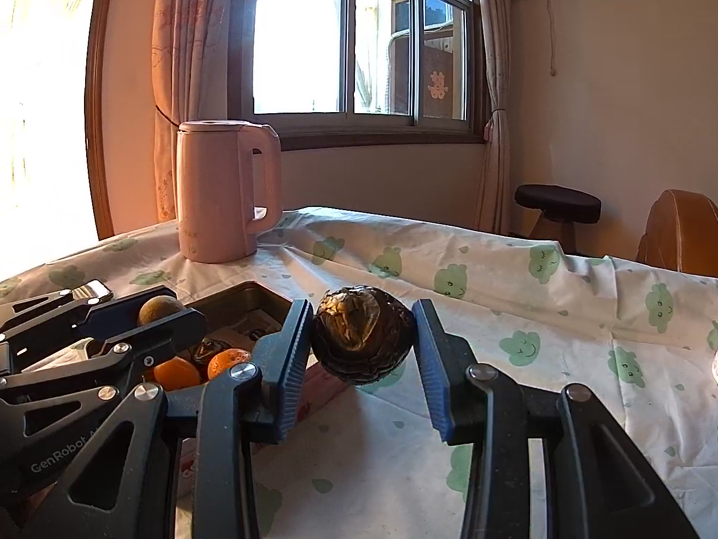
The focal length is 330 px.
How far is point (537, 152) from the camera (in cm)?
223.0
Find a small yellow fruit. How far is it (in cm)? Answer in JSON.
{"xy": [159, 306], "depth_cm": 13.6}
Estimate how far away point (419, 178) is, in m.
1.882
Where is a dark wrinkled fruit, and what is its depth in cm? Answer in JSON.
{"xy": [362, 331], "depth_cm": 10.3}
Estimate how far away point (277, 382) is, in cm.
7.4
